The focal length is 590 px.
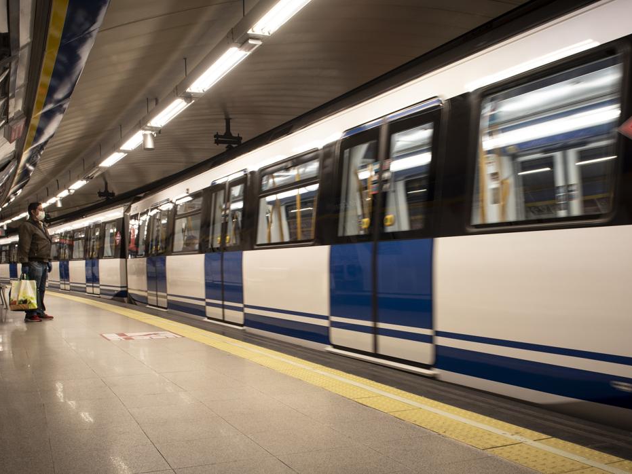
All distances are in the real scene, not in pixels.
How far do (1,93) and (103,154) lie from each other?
738 cm

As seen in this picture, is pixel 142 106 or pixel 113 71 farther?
pixel 142 106

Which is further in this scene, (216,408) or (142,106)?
(142,106)

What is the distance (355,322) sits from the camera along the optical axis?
5571 mm

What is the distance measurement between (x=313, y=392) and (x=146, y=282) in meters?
9.21

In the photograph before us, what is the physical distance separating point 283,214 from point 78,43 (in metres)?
2.88

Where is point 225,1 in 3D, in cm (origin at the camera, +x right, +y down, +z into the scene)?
(-115, -298, 739)

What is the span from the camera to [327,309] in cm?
603

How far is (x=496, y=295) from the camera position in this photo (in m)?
3.97

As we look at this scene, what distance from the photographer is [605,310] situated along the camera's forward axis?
10.8 ft

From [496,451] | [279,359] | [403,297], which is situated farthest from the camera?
[279,359]

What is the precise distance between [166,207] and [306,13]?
17.5ft

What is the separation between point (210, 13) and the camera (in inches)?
304

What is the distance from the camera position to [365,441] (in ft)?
11.0

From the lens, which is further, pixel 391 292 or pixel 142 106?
pixel 142 106

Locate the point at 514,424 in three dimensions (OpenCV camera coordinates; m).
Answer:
(1.20, 1.14, 3.63)

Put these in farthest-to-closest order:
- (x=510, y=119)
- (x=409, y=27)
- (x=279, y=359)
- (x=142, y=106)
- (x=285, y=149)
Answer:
(x=142, y=106)
(x=409, y=27)
(x=285, y=149)
(x=279, y=359)
(x=510, y=119)

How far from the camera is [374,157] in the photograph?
17.8ft

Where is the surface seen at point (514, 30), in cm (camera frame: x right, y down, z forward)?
(133, -138, 401)

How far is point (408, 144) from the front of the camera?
5.00 m

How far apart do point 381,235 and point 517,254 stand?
5.18 feet

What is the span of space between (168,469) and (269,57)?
755 cm

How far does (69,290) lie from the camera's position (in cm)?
2119
